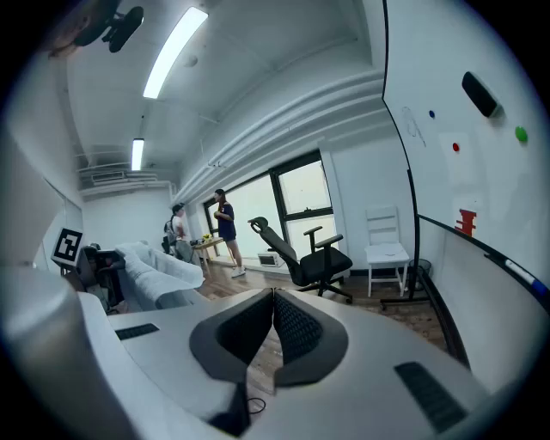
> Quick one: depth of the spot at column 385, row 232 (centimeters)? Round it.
It's roughly 124 centimeters from the lens.
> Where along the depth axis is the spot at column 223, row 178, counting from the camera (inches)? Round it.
The spot at column 223, row 178 sits about 102 inches away.
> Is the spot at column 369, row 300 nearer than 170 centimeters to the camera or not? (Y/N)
Y.
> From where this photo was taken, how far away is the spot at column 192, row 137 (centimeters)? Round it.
Somewhere near 259 centimeters.
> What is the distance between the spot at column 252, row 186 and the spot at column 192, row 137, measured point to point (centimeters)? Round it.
Estimated: 207 centimeters.
